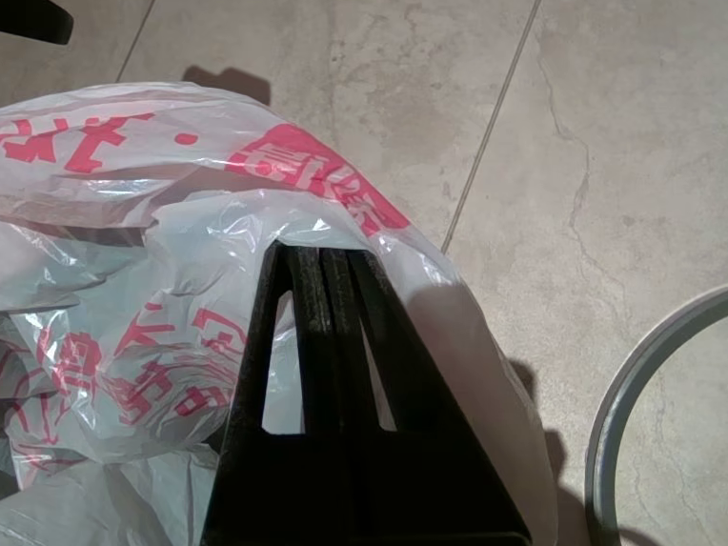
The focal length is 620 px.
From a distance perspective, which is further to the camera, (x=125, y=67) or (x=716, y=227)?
(x=125, y=67)

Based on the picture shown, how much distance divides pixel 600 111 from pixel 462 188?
0.097m

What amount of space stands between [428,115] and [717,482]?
27.5cm

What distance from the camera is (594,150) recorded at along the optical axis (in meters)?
0.410

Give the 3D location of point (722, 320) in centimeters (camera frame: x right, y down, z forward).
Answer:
(19.8, 2.7, 37.8)

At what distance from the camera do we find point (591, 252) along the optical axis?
39.8cm

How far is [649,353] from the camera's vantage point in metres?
0.379

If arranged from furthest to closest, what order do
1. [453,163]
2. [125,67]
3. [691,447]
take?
[125,67]
[453,163]
[691,447]

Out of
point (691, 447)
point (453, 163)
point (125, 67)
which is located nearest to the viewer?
point (691, 447)

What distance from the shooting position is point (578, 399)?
38.1 cm

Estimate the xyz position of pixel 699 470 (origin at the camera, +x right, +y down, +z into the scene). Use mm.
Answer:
(179, 107, 363)

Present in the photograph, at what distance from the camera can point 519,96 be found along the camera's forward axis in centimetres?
42.6

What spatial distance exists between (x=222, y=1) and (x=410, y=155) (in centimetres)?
21.2

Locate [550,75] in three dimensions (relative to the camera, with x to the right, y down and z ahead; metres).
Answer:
(0.120, -0.130, 0.425)

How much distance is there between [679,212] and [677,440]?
0.433ft

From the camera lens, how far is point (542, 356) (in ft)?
1.280

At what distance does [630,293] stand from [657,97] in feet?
0.409

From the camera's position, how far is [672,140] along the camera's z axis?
0.403 m

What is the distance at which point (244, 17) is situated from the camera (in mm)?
483

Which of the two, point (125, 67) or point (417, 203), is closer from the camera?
point (417, 203)

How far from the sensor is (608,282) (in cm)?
39.3

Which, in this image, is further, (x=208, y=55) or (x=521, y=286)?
(x=208, y=55)
